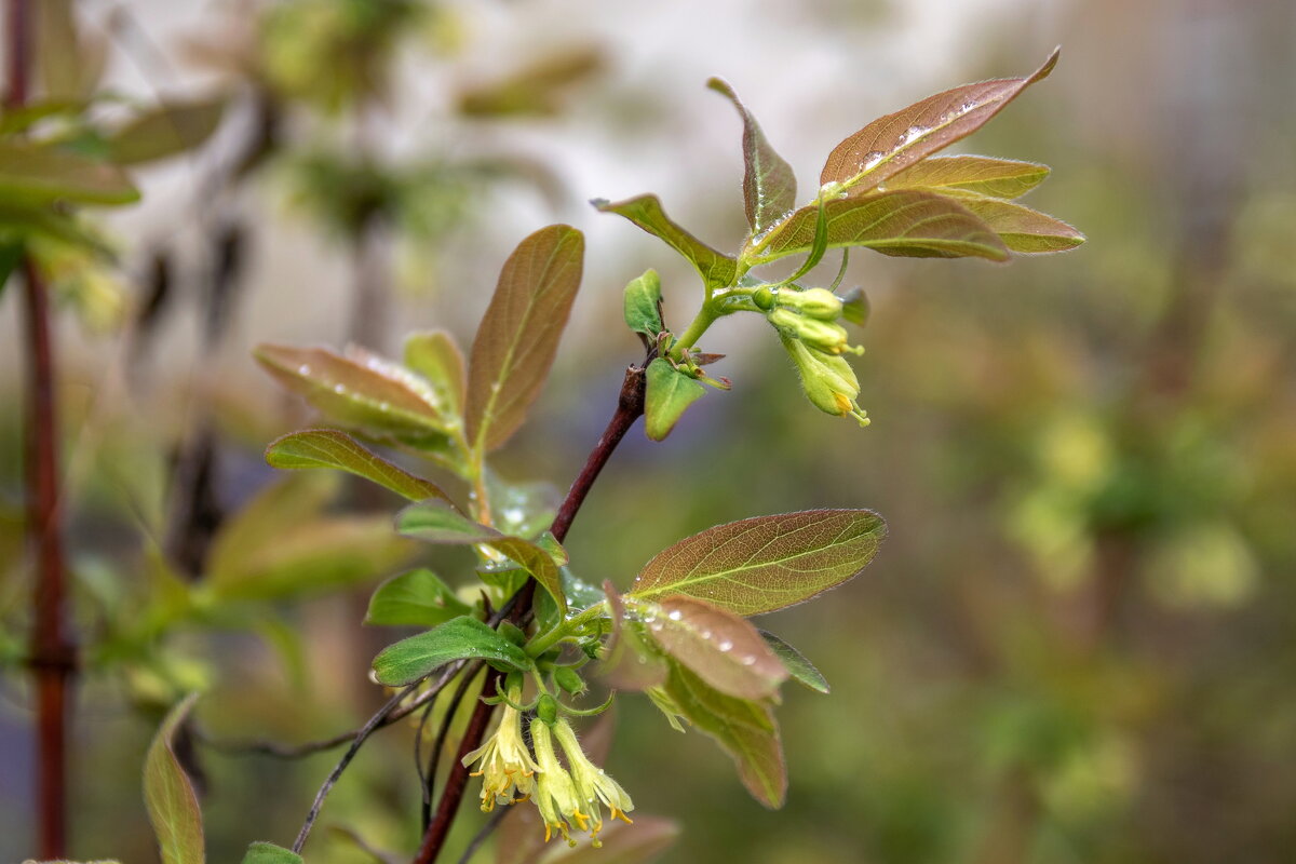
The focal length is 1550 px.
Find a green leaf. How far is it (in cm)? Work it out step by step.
Location: (886, 228)
Endpoints: (745, 252), (989, 228)
Size in pixels = √((989 - 745)² + (252 - 228)²) = 245 px
Real size ≈ 3.2 cm
Depth = focal length · real size / size in pixels = 1550 · 3.2 / 245 = 20.2 cm
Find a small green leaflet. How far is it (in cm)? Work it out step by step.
Location: (446, 651)
Endpoints: (374, 662), (520, 648)
Size in pixels = √((520 - 374)² + (662 - 648)²) = 147 px
Real size ≈ 1.9 cm
Depth = focal length · real size / size in pixels = 1550 · 1.9 / 147 = 20.0 cm
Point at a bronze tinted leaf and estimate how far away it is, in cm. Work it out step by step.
Location: (766, 559)
Endpoints: (634, 585), (886, 534)
Size in pixels = √((886 - 634)² + (585 - 534)²) = 257 px
Real size ≈ 3.5 cm
Depth = focal length · real size / size in pixels = 1550 · 3.5 / 257 = 21.1 cm
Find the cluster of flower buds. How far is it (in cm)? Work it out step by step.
Location: (815, 345)
Endpoints: (783, 286), (861, 426)
Size in pixels = √((861 - 783)² + (426 - 286)²) = 160 px
Real size ≈ 2.1 cm
Depth = focal length · real size / size in pixels = 1550 · 2.1 / 160 = 20.3 cm
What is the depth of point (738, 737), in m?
0.212
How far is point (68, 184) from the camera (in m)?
0.278
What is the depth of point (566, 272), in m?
0.228
